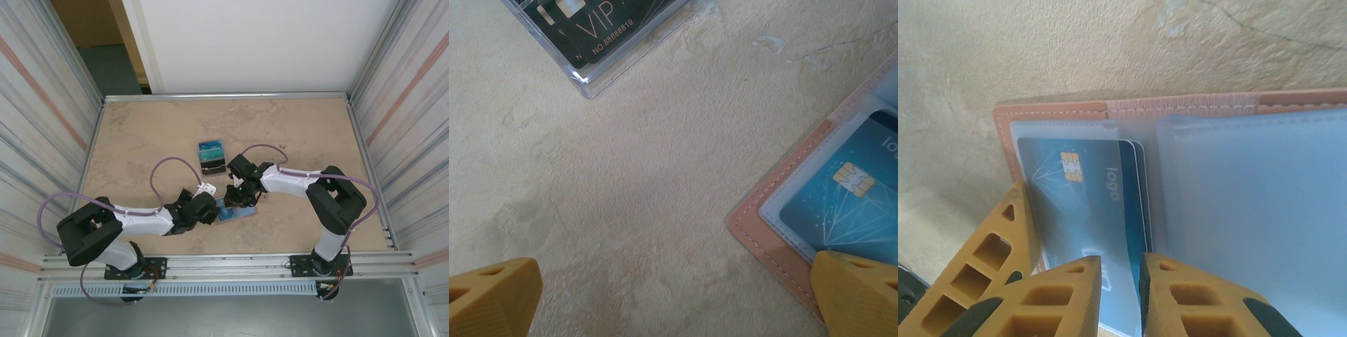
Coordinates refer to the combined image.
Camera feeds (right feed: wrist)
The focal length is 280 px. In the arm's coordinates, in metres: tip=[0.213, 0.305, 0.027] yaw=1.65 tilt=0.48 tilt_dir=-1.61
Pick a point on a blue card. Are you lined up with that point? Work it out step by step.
Blue card: at (1088, 203)
Where the gripper would land: (1132, 253)
Error right in the image ≈ -0.018 m
Error up in the image ≈ 0.016 m
Image right, in the arm's axes = (cos(yaw), sin(yaw)) = (cos(1.65), sin(1.65)) = (-0.079, 0.997)
Image up, in the arm's axes = (-sin(yaw), cos(yaw)) = (-0.997, -0.079)
Move = error right · image right + error up · image up = -0.018 · (-0.079, 0.997) + 0.016 · (-0.997, -0.079) = (-0.015, -0.019) m
New position = tip + move = (0.213, 0.305) + (-0.015, -0.019) = (0.198, 0.286) m
Distance to move = √((-0.015)² + (-0.019)²) = 0.024 m
Lined up (within 0.02 m)? 0.024 ≥ 0.02, so no
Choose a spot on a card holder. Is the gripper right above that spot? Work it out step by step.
Card holder: at (1178, 105)
Where the gripper would land: (1132, 253)
Error right in the image ≈ 0.011 m
Error up in the image ≈ 0.053 m
Image right, in the arm's axes = (cos(yaw), sin(yaw)) = (cos(1.65), sin(1.65)) = (-0.079, 0.997)
Image up, in the arm's axes = (-sin(yaw), cos(yaw)) = (-0.997, -0.079)
Move = error right · image right + error up · image up = 0.011 · (-0.079, 0.997) + 0.053 · (-0.997, -0.079) = (-0.054, 0.007) m
New position = tip + move = (0.213, 0.305) + (-0.054, 0.007) = (0.159, 0.312) m
Distance to move = √((-0.054)² + 0.007²) = 0.054 m
Lined up (within 0.02 m)? 0.054 ≥ 0.02, so no
